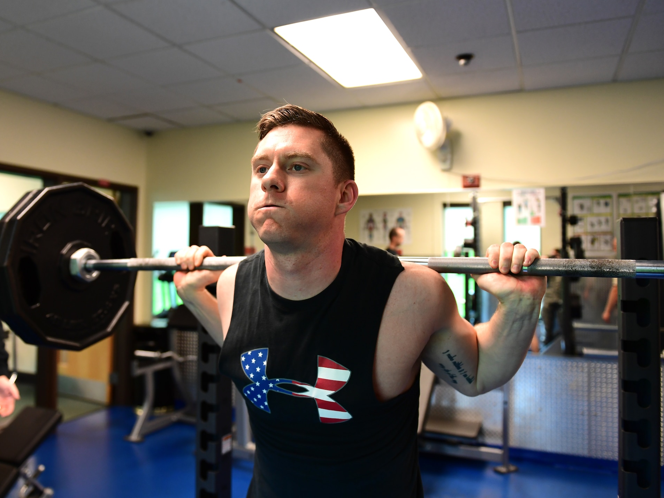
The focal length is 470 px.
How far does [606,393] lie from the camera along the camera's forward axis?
3127 mm

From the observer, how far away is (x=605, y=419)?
3.13 m

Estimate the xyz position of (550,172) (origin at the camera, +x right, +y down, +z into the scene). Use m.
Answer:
(1.56, -0.55, 3.39)

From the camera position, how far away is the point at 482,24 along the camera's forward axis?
245 cm

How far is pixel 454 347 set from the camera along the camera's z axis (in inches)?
40.9

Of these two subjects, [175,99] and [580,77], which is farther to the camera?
[175,99]

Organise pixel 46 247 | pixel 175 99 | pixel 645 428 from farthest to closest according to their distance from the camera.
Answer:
pixel 175 99, pixel 46 247, pixel 645 428

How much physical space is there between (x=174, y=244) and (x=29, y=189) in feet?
4.55

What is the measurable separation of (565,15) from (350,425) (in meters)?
2.32

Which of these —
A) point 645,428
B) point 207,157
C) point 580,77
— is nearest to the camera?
point 645,428

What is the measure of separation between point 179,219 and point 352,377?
13.4 feet

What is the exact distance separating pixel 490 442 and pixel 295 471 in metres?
2.88

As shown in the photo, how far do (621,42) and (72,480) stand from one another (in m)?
4.23

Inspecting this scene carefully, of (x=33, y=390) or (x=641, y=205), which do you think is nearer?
(x=641, y=205)

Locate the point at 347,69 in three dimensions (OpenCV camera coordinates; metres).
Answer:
(0.10, -1.17, 3.10)

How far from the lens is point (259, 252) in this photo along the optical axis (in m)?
1.19

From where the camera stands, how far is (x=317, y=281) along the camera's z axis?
40.2 inches

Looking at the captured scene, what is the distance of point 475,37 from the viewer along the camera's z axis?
260cm

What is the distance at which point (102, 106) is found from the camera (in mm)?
3896

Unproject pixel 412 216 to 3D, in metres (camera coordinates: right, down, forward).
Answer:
(0.64, -0.26, 3.80)

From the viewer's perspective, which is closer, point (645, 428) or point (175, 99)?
point (645, 428)

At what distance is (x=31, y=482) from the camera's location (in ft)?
8.91

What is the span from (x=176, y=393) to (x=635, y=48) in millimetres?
4455
